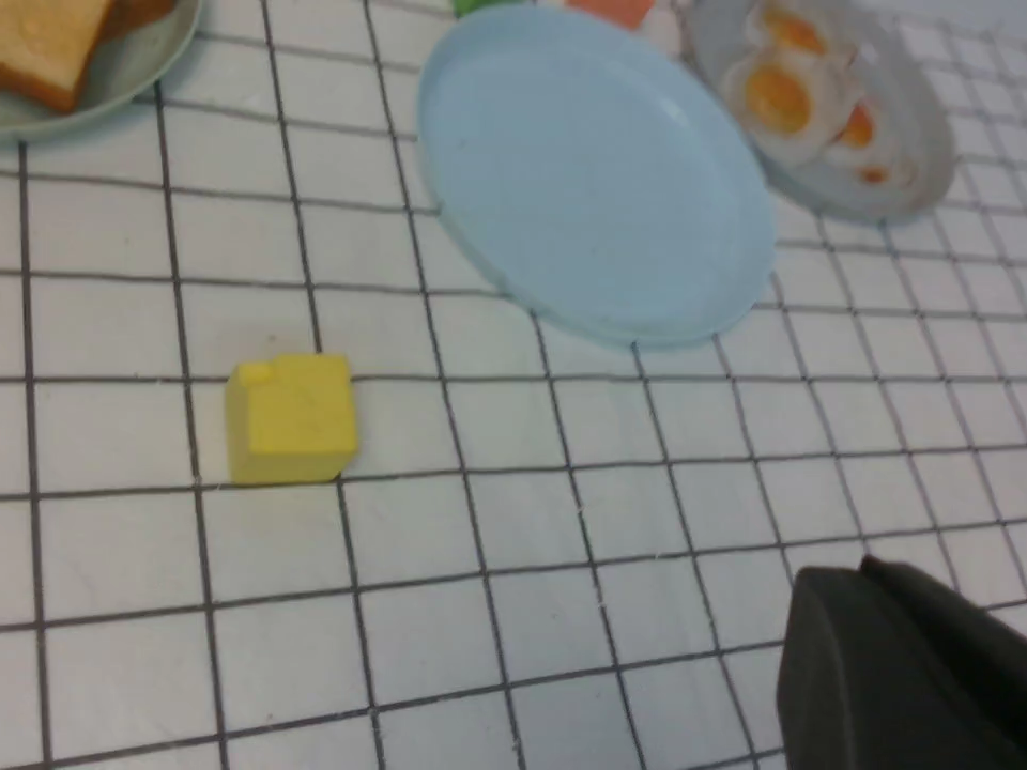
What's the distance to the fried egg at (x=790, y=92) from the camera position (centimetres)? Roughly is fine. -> 55
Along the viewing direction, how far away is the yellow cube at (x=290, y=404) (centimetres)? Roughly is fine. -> 30
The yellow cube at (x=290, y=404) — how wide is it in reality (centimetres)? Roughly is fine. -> 4
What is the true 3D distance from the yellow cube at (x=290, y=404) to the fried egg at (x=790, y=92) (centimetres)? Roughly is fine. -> 38
